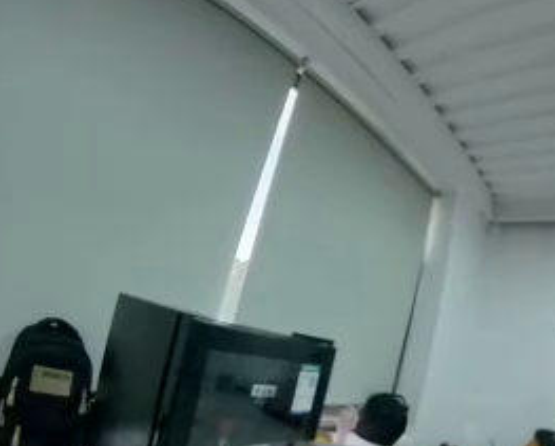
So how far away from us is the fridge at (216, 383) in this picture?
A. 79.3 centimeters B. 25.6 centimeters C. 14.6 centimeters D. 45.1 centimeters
D. 45.1 centimeters
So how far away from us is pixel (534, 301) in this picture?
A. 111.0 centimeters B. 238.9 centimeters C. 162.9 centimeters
B. 238.9 centimeters
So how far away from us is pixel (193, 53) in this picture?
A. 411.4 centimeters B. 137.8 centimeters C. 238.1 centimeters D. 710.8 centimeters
B. 137.8 centimeters
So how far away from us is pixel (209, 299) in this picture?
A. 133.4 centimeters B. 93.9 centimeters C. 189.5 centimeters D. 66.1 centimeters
A. 133.4 centimeters
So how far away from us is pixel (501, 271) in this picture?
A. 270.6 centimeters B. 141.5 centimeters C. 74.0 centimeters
A. 270.6 centimeters
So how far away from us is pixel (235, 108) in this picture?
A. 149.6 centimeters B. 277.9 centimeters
A. 149.6 centimeters
